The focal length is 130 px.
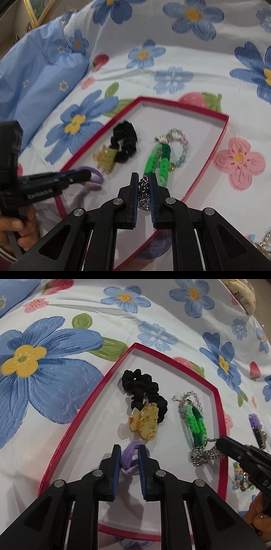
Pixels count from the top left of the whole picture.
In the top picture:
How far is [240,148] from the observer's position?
14.3 centimetres

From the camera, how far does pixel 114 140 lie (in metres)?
0.24

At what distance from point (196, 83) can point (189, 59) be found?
0.351 feet

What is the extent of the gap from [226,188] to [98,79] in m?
0.53

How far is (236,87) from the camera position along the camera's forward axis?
0.20m

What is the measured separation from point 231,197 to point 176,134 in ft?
0.41

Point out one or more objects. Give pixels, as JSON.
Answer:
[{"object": "blue pillow", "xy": [31, 69]}, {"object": "silver chain", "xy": [144, 195]}]

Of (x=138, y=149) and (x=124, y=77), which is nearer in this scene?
(x=138, y=149)

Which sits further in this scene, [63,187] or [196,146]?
[196,146]

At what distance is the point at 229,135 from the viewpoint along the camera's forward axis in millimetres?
164

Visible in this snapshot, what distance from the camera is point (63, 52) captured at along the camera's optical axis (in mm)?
550

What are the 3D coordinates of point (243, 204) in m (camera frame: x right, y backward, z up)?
(0.130, -0.096, -0.081)

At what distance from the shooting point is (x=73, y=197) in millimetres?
197

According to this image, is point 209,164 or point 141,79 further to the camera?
point 141,79

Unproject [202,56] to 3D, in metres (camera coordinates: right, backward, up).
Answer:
(0.192, -0.285, 0.236)

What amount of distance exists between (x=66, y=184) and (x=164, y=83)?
32.0cm

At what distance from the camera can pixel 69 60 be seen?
51.5cm

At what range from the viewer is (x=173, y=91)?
0.29 meters
